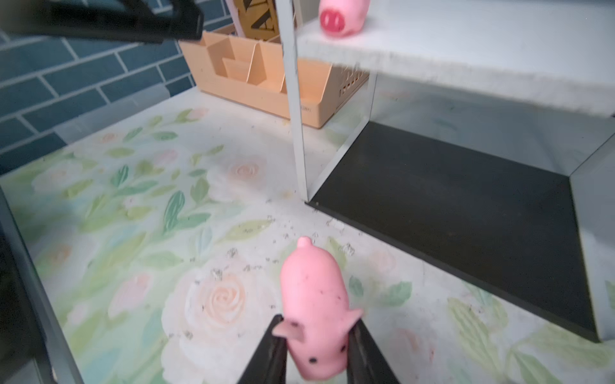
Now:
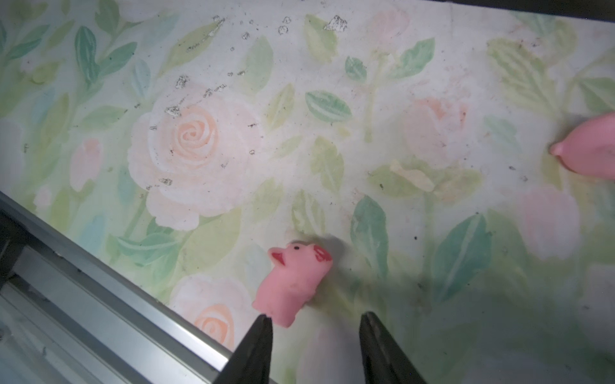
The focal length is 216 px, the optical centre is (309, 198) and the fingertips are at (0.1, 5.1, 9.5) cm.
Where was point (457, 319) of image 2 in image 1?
out of view
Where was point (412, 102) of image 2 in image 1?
[394, 329]
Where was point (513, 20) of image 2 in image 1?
[464, 287]
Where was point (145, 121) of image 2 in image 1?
[193, 274]
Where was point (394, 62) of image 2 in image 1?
[383, 291]
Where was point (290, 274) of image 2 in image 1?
out of view
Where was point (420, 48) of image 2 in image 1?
[401, 286]
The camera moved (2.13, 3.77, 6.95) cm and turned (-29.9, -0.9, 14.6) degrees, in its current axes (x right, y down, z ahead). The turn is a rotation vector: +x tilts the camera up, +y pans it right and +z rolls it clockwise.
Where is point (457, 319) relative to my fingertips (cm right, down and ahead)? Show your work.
Same point in image 1: out of view, so can't triangulate
Estimated depth ≈ 12.1 cm
Right of the camera ≈ 8.3 cm
Down from the camera ≈ 6.3 cm
Offset = (right, down, depth) - fingertips = (8.3, 6.3, 12.1) - (0.1, 5.1, 9.5) = (8.2, 1.2, 2.6) cm
Would closing now pinch that exact spot? no
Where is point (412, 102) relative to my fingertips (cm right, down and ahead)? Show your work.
Same point in image 1: (394, 329)
Lens distortion: small, but non-square pixels can throw off triangulation
Estimated depth ≈ 14.5 cm
Right of the camera ≈ 6.9 cm
Down from the camera ≈ -6.0 cm
Offset = (right, down, depth) - fingertips = (6.9, -6.0, 14.5) - (0.1, 5.1, 9.5) = (6.8, -11.1, 5.0) cm
Would closing now pinch that exact spot? no
